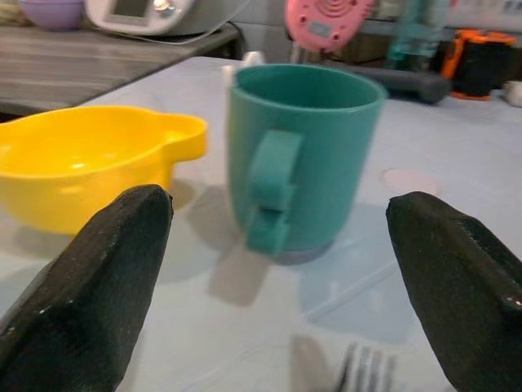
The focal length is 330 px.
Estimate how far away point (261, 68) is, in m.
0.19
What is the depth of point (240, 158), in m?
0.16
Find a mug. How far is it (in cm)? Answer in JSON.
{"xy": [302, 155], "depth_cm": 14.3}
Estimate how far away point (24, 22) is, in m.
0.83
